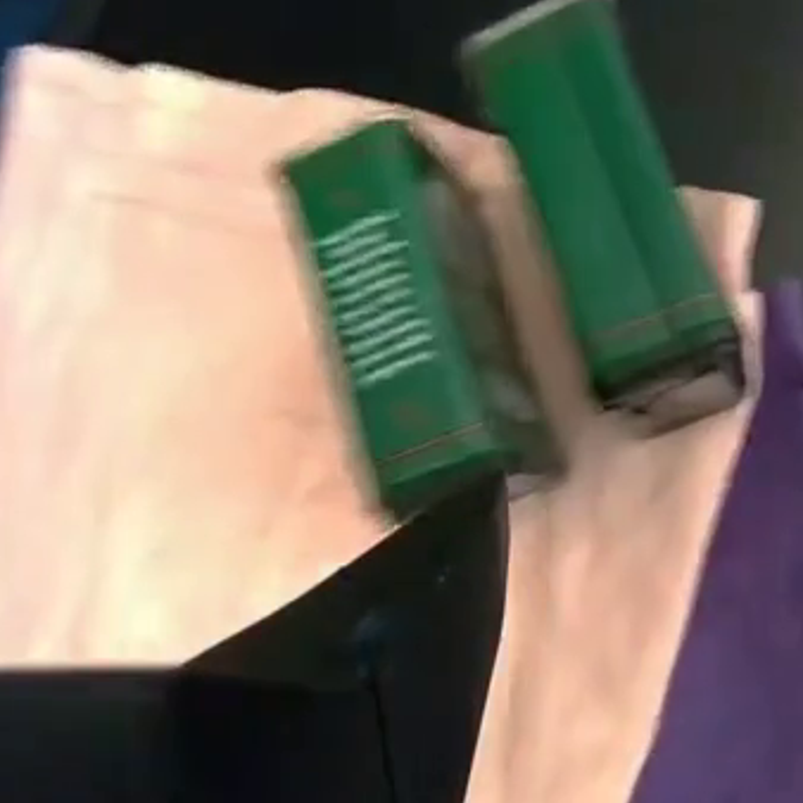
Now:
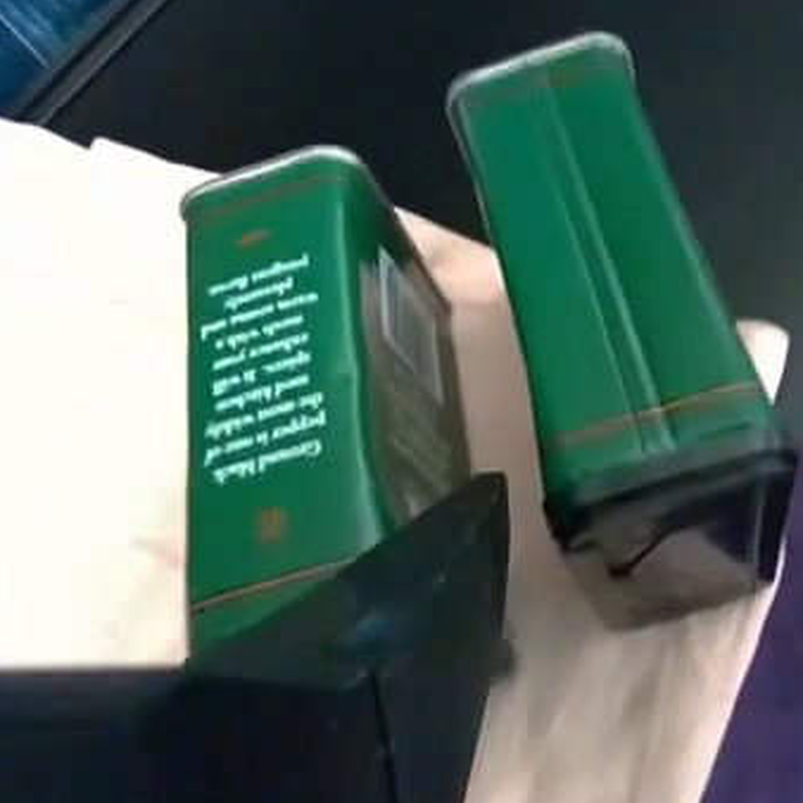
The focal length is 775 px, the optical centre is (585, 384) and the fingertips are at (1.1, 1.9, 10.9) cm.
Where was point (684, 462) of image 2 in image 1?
[677, 348]
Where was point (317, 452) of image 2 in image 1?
[429, 359]
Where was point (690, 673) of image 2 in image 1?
[695, 463]
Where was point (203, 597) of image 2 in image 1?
[377, 458]
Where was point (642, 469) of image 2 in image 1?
[649, 354]
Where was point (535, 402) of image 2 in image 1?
[573, 311]
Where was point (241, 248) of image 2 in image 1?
[335, 206]
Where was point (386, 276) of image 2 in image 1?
[436, 200]
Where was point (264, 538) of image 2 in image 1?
[406, 420]
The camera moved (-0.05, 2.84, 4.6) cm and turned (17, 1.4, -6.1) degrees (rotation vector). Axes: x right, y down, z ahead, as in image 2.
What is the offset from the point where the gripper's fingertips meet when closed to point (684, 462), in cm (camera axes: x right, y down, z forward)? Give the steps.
Match in image 1: (677, 348)
Lens distortion: small
With the camera's turn undone = (677, 348) rotated by (-17, -1.4, 6.1) degrees = (651, 591)
Parallax in y = 591 − 462 = 129 px
Pixels from centre = 591 − 384 = 207 px
Depth = (focal length × move down − pixels from centre × move ahead) ÷ parallax = (775 × 2.84 − 207 × 4.6) ÷ 129 = (2201 − 952.2) ÷ 129 = 1248.8 ÷ 129 = 9.7 cm
Right of the camera = (x − centre x) × depth ÷ focal length = (684 − 585) × 9.7 ÷ 775 = 1.2 cm
Down from the camera = (y − centre y) × depth ÷ focal length = (462 − 384) × 9.7 ÷ 775 = 1.0 cm
Offset = (right, down, depth) − fingertips = (1.2, 1.0, 9.7) − (1.1, 1.9, 10.9) = (0.1, -0.9, -1.2) cm
Would closing now pinch that exact spot? maybe
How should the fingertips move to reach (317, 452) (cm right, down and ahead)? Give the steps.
Match in image 1: (429, 359)
Lens distortion: small
With the camera's turn undone = (429, 359) rotated by (-17, -1.4, 6.1) degrees = (395, 575)
Parallax in y = 575 − 452 = 123 px
Pixels from centre = 575 − 384 = 191 px
Depth = (focal length × move down − pixels from centre × move ahead) ÷ parallax = (775 × 2.84 − 191 × 4.6) ÷ 123 = (2201 − 878.6) ÷ 123 = 1322.4 ÷ 123 = 10.8 cm
Right of the camera = (x − centre x) × depth ÷ focal length = (317 − 585) × 10.8 ÷ 775 = -3.7 cm
Down from the camera = (y − centre y) × depth ÷ focal length = (452 − 384) × 10.8 ÷ 775 = 0.9 cm
Offset = (right, down, depth) − fingertips = (-3.7, 0.9, 10.8) − (1.1, 1.9, 10.9) = (-4.8, -1.0, -0.1) cm
Would closing now pinch that exact spot? maybe
